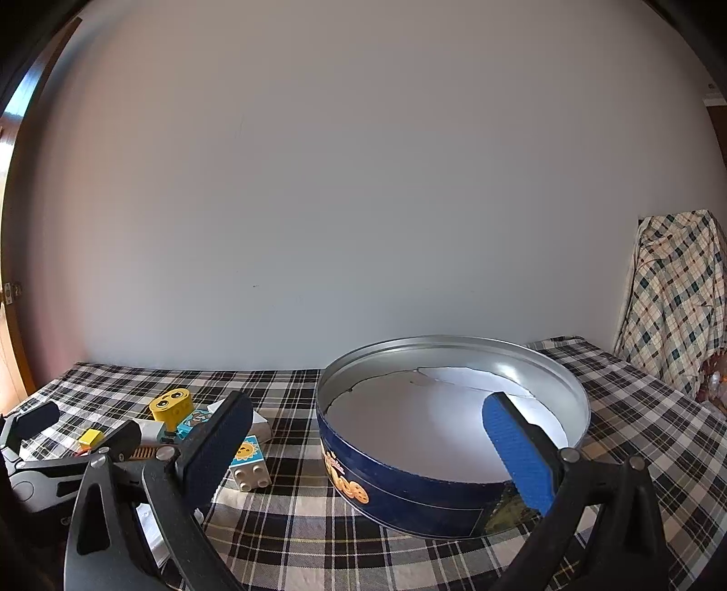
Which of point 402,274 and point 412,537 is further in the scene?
point 402,274

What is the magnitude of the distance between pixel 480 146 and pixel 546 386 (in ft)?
1.24

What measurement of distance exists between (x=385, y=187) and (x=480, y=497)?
39.5cm

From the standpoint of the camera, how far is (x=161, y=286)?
357 millimetres

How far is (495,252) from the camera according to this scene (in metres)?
0.43

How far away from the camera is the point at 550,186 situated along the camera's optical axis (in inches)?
15.54

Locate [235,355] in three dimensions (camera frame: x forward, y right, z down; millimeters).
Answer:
(399, -206, 66)

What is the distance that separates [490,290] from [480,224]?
0.368 ft

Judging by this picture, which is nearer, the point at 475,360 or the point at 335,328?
the point at 475,360

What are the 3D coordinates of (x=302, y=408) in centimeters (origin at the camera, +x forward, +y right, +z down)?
(31.9, -7.8, 11.5)

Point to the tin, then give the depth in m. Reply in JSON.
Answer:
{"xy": [409, 482], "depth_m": 0.123}

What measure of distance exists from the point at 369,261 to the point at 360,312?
0.251ft

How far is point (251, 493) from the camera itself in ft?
0.59

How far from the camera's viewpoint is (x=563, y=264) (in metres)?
0.44

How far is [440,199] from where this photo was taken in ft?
1.31

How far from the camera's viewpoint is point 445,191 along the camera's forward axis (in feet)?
1.30

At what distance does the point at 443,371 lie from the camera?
0.34 m
